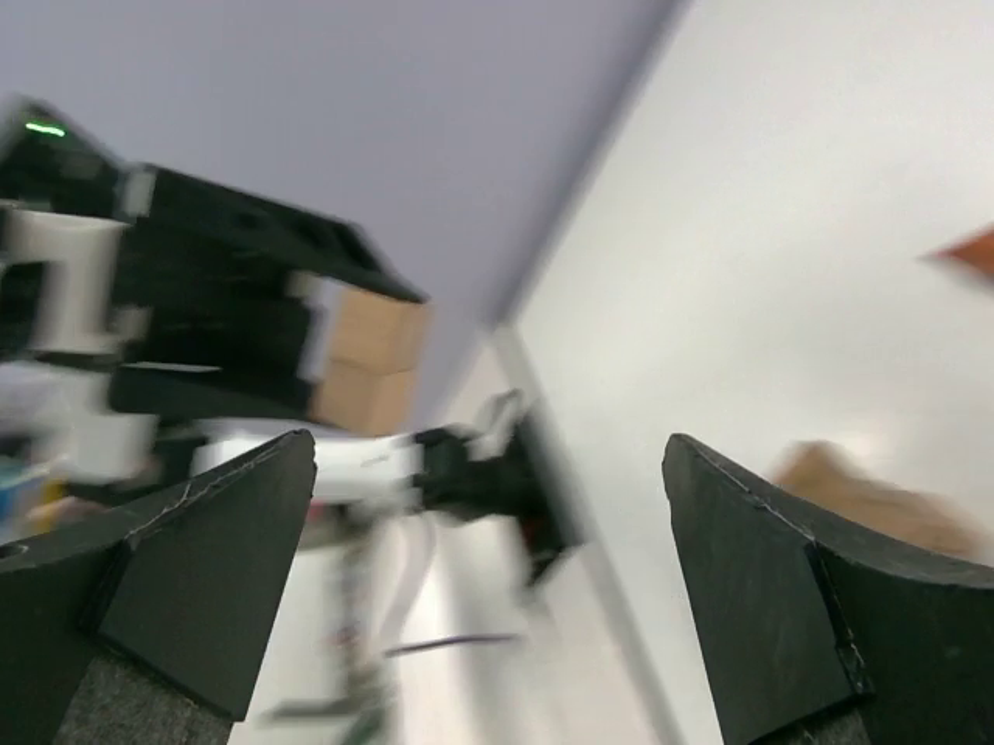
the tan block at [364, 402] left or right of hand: left
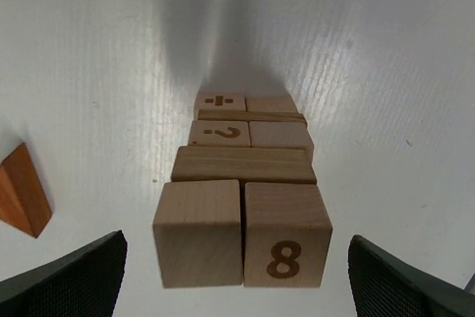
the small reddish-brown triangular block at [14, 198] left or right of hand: left
